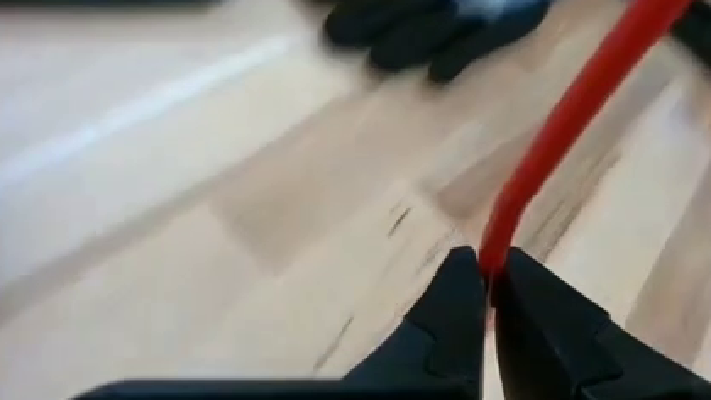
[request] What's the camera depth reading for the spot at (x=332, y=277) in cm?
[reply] 23.2 cm
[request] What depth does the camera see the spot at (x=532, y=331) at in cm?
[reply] 7.2 cm
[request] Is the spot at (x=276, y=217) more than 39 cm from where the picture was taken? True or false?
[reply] False
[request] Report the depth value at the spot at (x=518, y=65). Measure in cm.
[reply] 33.8 cm
